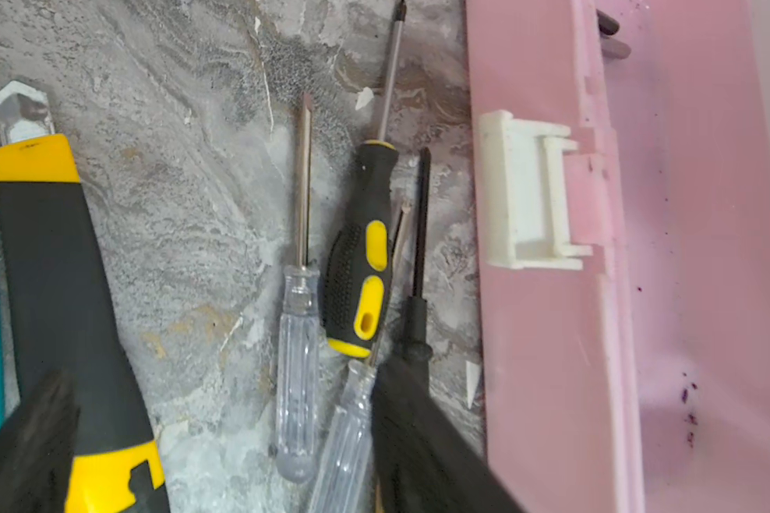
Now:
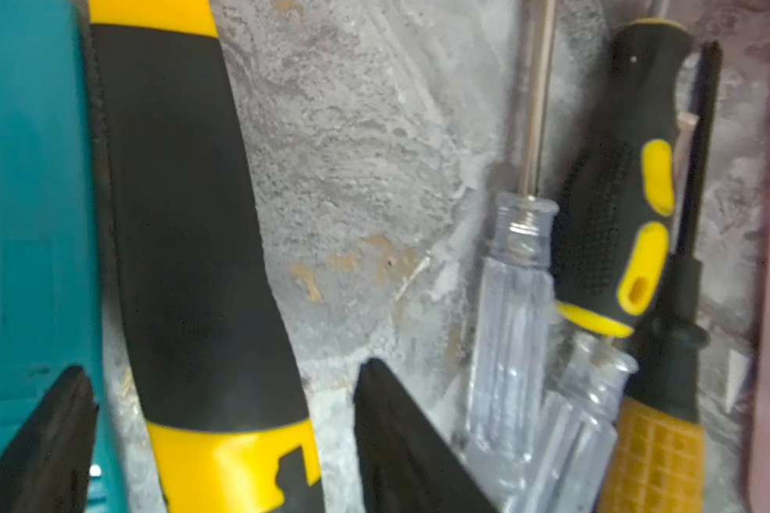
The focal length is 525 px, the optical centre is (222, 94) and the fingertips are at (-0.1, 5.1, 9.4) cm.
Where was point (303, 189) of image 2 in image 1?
[148, 278]
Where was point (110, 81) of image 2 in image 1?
[6, 218]
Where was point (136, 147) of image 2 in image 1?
[25, 262]
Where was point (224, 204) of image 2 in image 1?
[87, 295]
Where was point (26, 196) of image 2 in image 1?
out of view
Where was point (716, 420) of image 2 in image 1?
[461, 414]
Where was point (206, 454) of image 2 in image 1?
[77, 471]
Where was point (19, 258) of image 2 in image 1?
out of view
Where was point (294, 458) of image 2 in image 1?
[142, 469]
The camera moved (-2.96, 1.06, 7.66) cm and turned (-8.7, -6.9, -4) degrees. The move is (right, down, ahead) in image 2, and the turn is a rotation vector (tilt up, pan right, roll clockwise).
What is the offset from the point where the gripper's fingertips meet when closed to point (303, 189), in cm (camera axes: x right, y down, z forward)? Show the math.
Match in image 1: (148, 278)
Lens distortion: small
Corrected for the turn = (148, 278) rotated by (8.7, 6.9, 4) degrees = (204, 188)
Parallax in x = 204 - 303 = -99 px
Pixels from centre = 204 - 222 = -18 px
Depth = (focal length * move right - pixels from centre * move ahead) / parallax = (525 * (-2.96) - (-18) * 7.66) / (-99) = (-1554 - (-137.88)) / (-99) = -1416.12 / (-99) = 14.3 cm
Right of the camera: about 2.2 cm
Down from the camera: about 2.4 cm
Offset = (right, down, depth) - fingertips = (2.2, 2.4, 14.3) - (-0.1, 5.1, 9.4) = (2.3, -2.7, 4.9) cm
If I closed now, would that point be between the fingertips? no
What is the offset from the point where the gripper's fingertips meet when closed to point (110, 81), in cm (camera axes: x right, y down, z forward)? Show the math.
Match in image 1: (6, 218)
Lens distortion: small, but non-square pixels can throw off triangulation
Estimated depth: about 12.5 cm
Right of the camera = (x - centre x) * depth / focal length = (110 - 222) * 12.5 / 525 = -2.7 cm
Down from the camera = (y - centre y) * depth / focal length = (81 - 94) * 12.5 / 525 = -0.3 cm
Offset = (right, down, depth) - fingertips = (-2.7, -0.3, 12.5) - (-0.1, 5.1, 9.4) = (-2.6, -5.4, 3.1) cm
If I closed now, would that point be between the fingertips? no
